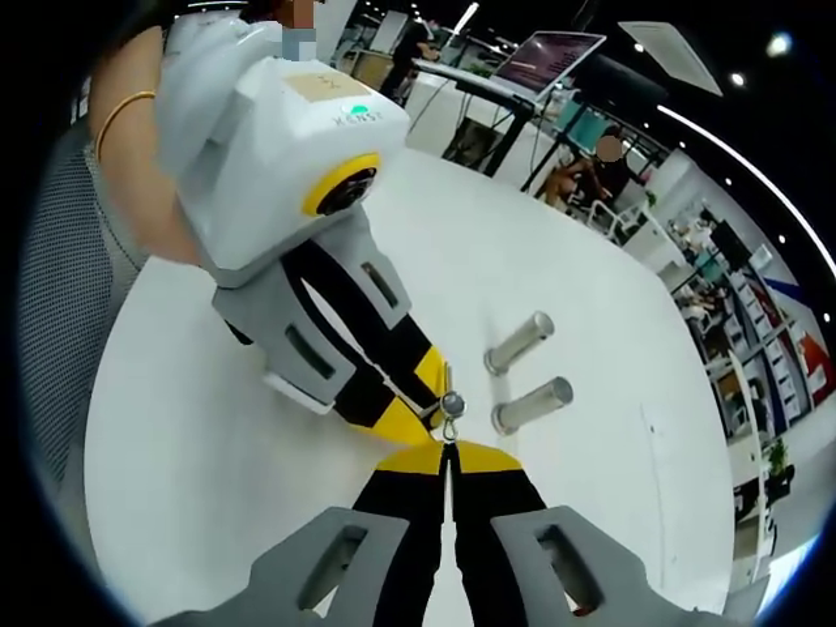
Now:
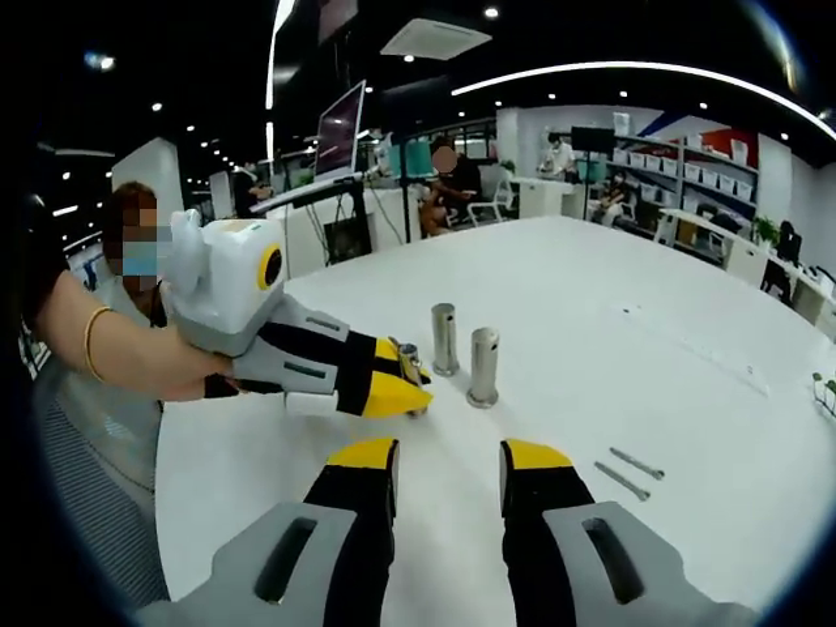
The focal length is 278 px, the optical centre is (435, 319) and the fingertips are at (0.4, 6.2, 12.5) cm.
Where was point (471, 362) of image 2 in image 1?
[528, 395]
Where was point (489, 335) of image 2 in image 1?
[567, 395]
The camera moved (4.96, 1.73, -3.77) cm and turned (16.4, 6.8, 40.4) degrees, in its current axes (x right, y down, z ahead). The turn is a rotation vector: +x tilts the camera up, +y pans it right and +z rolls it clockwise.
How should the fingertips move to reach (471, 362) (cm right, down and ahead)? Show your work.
Same point in image 1: (528, 395)
Lens distortion: too large to triangulate
Estimated depth ≈ 20.2 cm
Right of the camera = (x − centre x) × depth / focal length = (471 − 435) × 20.2 / 278 = 2.6 cm
Down from the camera = (y − centre y) × depth / focal length = (362 − 319) × 20.2 / 278 = 3.1 cm
From the fingertips = (right, down, depth) − fingertips = (2.6, 3.1, 20.2) − (0.4, 6.2, 12.5) = (2.2, -3.1, 7.7) cm
Would closing now pinch that exact spot? no
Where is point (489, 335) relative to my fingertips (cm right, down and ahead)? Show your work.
Same point in image 1: (567, 395)
Lens distortion: too large to triangulate
Estimated depth ≈ 18.6 cm
Right of the camera = (x − centre x) × depth / focal length = (489 − 435) × 18.6 / 278 = 3.6 cm
Down from the camera = (y − centre y) × depth / focal length = (335 − 319) × 18.6 / 278 = 1.1 cm
From the fingertips = (right, down, depth) − fingertips = (3.6, 1.1, 18.6) − (0.4, 6.2, 12.5) = (3.2, -5.1, 6.1) cm
Would closing now pinch that exact spot? no
